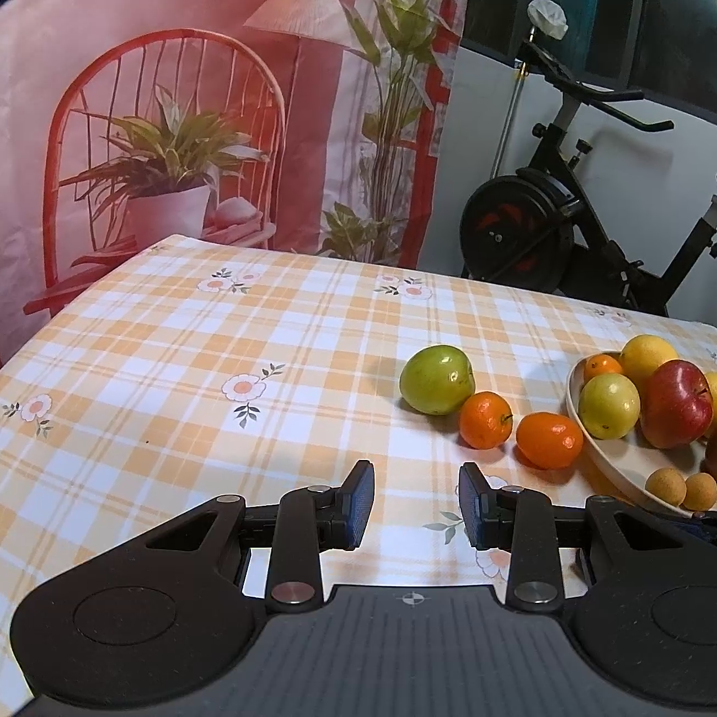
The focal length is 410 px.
Prompt: If I'm looking through this camera, how far away is the green apple at column 436, row 381? Give it in centimeters.
Response: Relative to the camera, the green apple at column 436, row 381 sits at a depth of 25.2 centimeters.

Prompt: Measure how far the exercise bike at column 519, row 225 and the red apple at column 678, row 404 are from each other. Give it in centimeters.
Response: The exercise bike at column 519, row 225 and the red apple at column 678, row 404 sit about 121.5 centimeters from each other.

Prompt: Could you tell me the width of the green apple at column 436, row 381? Give it in centimeters.
Response: To grasp the green apple at column 436, row 381, the gripper must open about 4.7 centimeters.

Prompt: Now find how far the bowl at column 629, row 459 is from the green apple at column 436, row 381. Give it in centimeters.
Response: In the real scene, the green apple at column 436, row 381 and the bowl at column 629, row 459 are separated by 15.0 centimeters, point to point.

